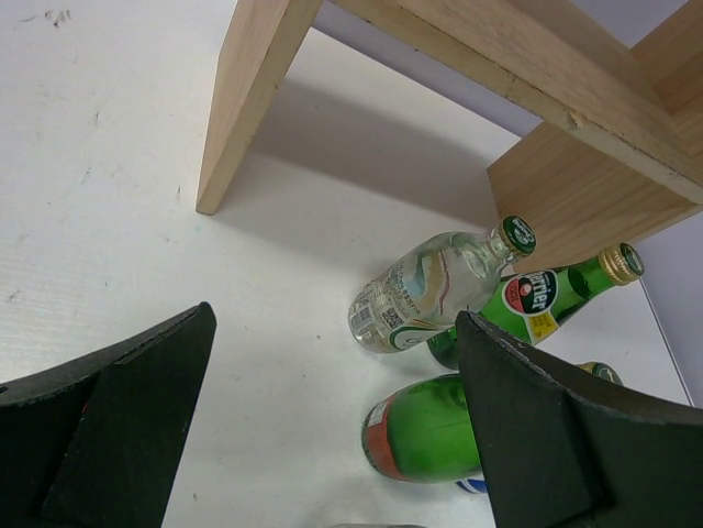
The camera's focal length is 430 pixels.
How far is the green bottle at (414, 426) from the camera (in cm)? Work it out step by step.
True span: about 6.3 cm
Edges: (405, 387), (428, 482)
Apparent span = sqrt((428 - 405)^2 + (482 - 387)^2) = 98 px
Depth = focal length * true span / apparent span = 430 * 6.3 / 98 = 27.6 cm
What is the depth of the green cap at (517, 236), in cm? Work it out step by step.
True span: about 2.5 cm
Edges: (503, 221), (532, 251)
Apparent span = sqrt((532 - 503)^2 + (251 - 221)^2) = 42 px
Depth = focal length * true span / apparent span = 430 * 2.5 / 42 = 25.6 cm
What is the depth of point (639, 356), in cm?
60.6
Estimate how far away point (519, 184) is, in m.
0.560
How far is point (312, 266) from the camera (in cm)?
38.2
